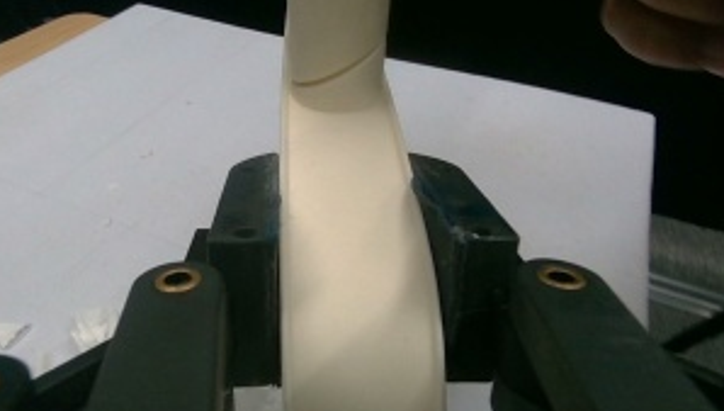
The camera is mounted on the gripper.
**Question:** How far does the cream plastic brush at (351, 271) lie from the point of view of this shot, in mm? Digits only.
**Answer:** 87

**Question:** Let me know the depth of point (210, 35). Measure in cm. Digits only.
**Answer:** 50.8

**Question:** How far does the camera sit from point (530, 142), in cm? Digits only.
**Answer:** 39.8

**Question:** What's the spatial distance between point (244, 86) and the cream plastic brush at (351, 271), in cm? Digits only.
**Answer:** 37.5

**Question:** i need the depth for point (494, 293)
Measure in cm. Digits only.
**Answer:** 8.5

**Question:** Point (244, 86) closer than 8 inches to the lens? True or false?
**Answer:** false

